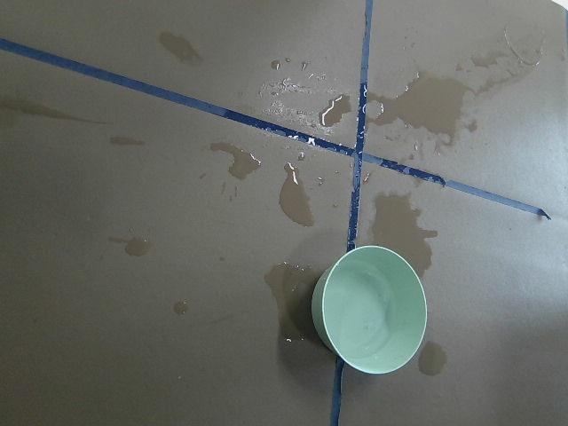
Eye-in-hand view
The distance from the camera to the surface at 532,288 comes out to 21 inches.
Seen from the camera, the surface at 441,196 lies at a depth of 20 inches.
A string stretched from the surface at 483,105 to the surface at 27,295 would measure 23 inches.
The distance of the surface at 240,210 from the surface at 532,288 is about 16 inches.
Measured in 3D, the distance from the surface at 60,373 to the surface at 441,196 is 17 inches.
